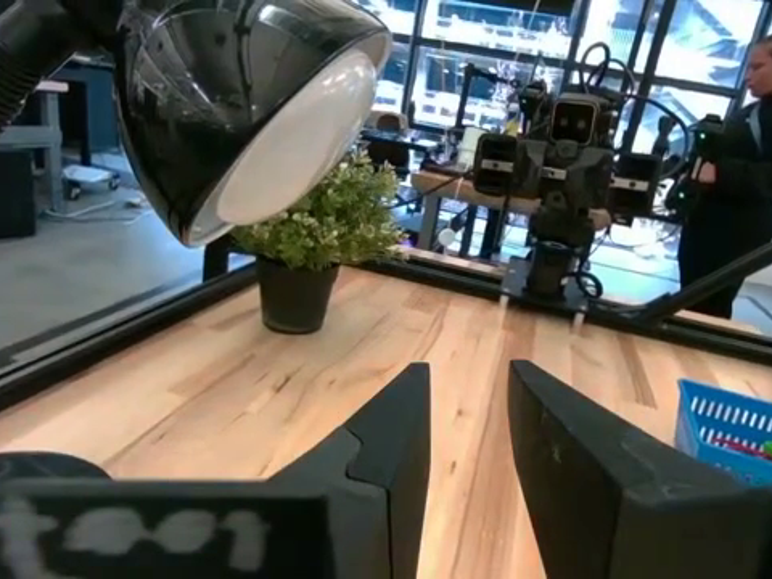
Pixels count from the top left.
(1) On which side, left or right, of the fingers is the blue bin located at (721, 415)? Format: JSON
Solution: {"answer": "right"}
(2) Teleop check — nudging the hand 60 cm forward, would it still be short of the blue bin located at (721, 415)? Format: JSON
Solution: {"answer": false}
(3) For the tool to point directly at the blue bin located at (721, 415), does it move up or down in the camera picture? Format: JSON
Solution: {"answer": "down"}
